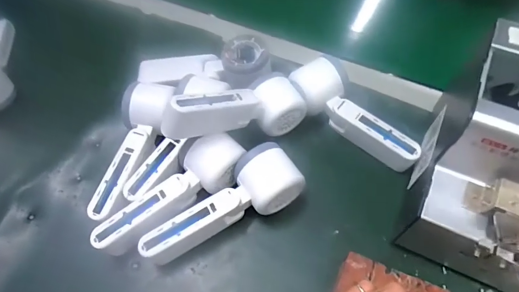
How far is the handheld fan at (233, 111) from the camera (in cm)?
37.0
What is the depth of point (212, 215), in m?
0.320
